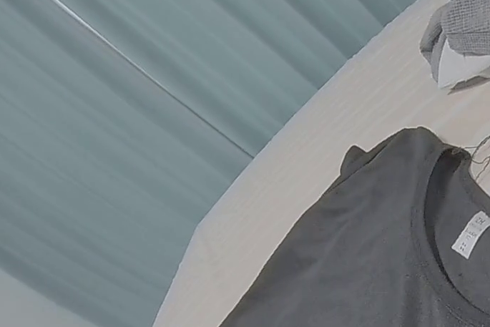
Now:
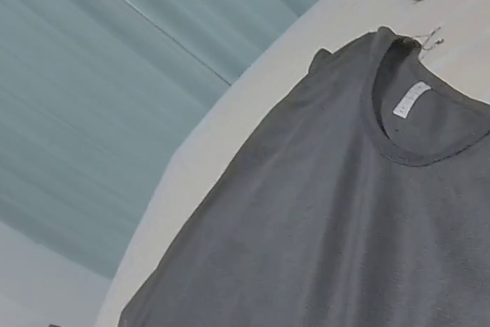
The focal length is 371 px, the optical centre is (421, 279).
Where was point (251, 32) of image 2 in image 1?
[270, 103]
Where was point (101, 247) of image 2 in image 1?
[123, 312]
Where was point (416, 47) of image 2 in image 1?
[466, 159]
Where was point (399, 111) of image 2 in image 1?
[460, 249]
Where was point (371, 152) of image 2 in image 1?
[433, 301]
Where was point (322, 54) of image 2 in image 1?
[354, 152]
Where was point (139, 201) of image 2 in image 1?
[162, 269]
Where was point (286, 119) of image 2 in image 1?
[320, 228]
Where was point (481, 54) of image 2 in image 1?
out of view
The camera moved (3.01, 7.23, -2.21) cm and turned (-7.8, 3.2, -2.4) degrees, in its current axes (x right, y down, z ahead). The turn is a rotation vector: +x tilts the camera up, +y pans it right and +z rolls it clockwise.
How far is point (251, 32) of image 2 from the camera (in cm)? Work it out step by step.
Match in image 1: (270, 103)
Lens distortion: too large to triangulate
Depth ≈ 127.6 cm
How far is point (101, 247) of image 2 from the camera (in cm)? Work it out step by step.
Match in image 1: (123, 312)
Lens distortion: too large to triangulate
Depth ≈ 185.4 cm
